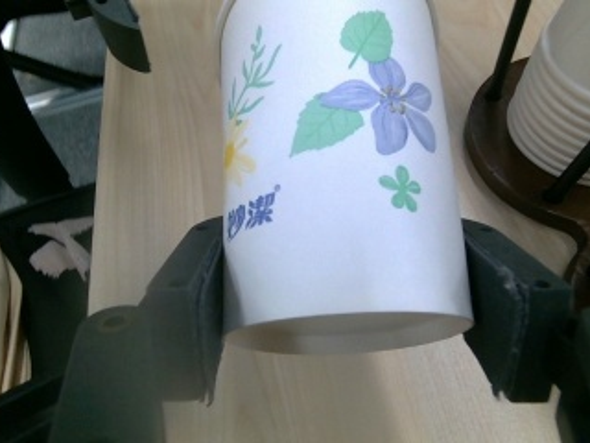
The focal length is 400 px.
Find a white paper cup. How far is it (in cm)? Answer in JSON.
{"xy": [345, 270], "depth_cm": 6.0}
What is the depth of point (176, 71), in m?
0.27
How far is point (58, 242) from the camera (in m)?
0.33
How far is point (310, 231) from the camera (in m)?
0.06
